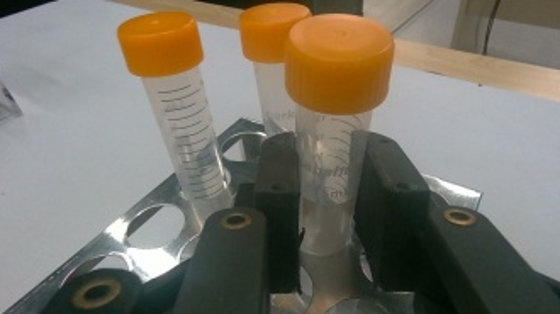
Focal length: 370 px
checking depth order, the orange-capped tube near 341,46 or the orange cap near 158,36 nearer the camera?

The orange-capped tube.

How wide is the orange cap near 158,36, so I know how far to open the claw?

2.0 cm.

Give the 3D distance separating the orange cap near 158,36 and the orange-capped tube near 341,46.

5.6 cm.

